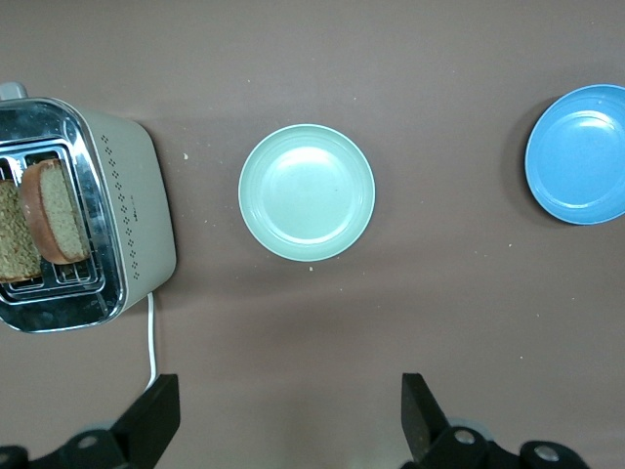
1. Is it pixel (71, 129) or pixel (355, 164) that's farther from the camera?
pixel (355, 164)
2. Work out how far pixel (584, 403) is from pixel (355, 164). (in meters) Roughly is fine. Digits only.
0.56
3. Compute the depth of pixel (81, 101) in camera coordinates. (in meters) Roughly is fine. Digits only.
0.55
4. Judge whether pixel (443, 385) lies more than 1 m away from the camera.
Nope
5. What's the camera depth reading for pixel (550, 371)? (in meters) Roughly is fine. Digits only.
0.63
